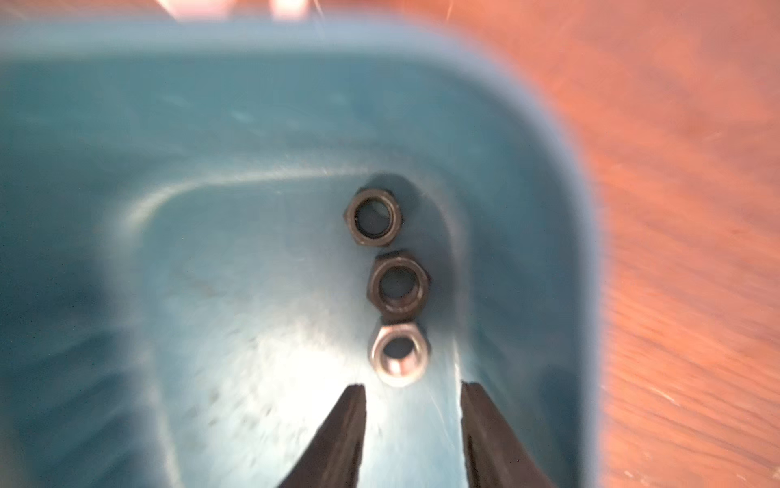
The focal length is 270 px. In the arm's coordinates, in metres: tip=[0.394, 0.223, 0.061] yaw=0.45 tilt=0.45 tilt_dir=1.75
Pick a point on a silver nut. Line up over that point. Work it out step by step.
Silver nut: at (400, 354)
Going straight down, the gripper lands at: (407, 369)
Gap right in the picture ≈ -0.003 m
Gap up in the picture ≈ 0.004 m
Picture right, in the arm's axes = (cos(yaw), sin(yaw)) = (cos(0.45), sin(0.45)) = (0.900, 0.435)
Picture up, in the arm's axes = (-sin(yaw), cos(yaw)) = (-0.435, 0.900)
Move = gap right * picture right + gap up * picture up = -0.003 * (0.900, 0.435) + 0.004 * (-0.435, 0.900) = (-0.004, 0.002) m
New position = tip + move = (0.394, 0.223) + (-0.004, 0.002) = (0.390, 0.225) m
Length of the move = sqrt((-0.004)^2 + 0.002^2) = 0.004 m
Already lined up (within 0.02 m)? 0.004 < 0.02, so yes
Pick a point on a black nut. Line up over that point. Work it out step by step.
Black nut: at (373, 218)
Going straight down, the gripper lands at: (407, 369)
Gap right in the picture ≈ -0.015 m
Gap up in the picture ≈ 0.062 m
Picture right, in the arm's axes = (cos(yaw), sin(yaw)) = (cos(0.45), sin(0.45)) = (0.900, 0.435)
Picture up, in the arm's axes = (-sin(yaw), cos(yaw)) = (-0.435, 0.900)
Move = gap right * picture right + gap up * picture up = -0.015 * (0.900, 0.435) + 0.062 * (-0.435, 0.900) = (-0.040, 0.049) m
New position = tip + move = (0.394, 0.223) + (-0.040, 0.049) = (0.354, 0.272) m
Length of the move = sqrt((-0.040)^2 + 0.049^2) = 0.063 m
Already lined up (within 0.02 m)? 0.063 >= 0.02, so no
